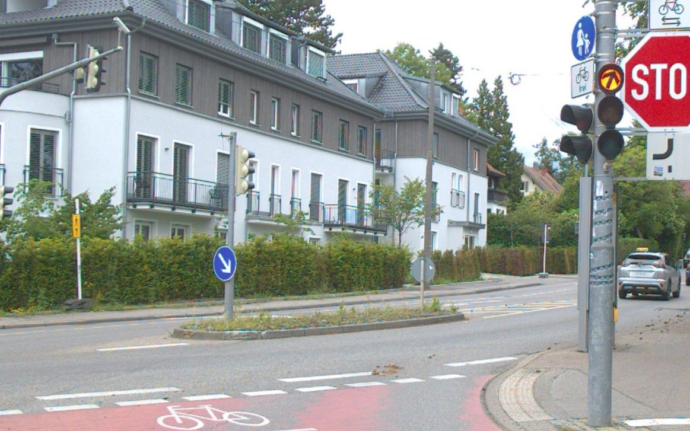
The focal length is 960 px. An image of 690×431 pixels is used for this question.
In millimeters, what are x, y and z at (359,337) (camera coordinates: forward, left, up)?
(17547, -273, -2127)

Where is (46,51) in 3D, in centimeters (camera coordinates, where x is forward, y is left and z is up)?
(3829, 1135, 598)

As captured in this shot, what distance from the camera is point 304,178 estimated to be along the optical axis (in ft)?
156

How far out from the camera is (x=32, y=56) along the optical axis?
38.6 m

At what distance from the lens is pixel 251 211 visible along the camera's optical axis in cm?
4387

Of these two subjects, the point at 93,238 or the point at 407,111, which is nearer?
the point at 93,238

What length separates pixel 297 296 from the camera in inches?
1332

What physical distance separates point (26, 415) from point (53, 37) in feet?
103

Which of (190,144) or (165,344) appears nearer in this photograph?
(165,344)

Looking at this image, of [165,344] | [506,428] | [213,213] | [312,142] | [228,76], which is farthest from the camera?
[312,142]

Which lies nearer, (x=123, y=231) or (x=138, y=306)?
(x=138, y=306)

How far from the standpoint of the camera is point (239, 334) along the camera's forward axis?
16779 mm

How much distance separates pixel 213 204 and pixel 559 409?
3230cm

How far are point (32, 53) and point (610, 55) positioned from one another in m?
33.5

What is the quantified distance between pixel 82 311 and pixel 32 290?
1.48 m

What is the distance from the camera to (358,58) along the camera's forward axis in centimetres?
6802

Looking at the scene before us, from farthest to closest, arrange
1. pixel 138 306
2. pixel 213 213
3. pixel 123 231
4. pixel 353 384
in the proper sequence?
pixel 213 213
pixel 123 231
pixel 138 306
pixel 353 384

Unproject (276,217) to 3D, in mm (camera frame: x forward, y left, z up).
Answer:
(40245, 2793, -99)

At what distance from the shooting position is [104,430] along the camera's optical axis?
8483mm

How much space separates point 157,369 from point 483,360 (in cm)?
458

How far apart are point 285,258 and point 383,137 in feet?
90.6

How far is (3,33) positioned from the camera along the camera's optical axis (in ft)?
127

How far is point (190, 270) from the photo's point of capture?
30.7 m
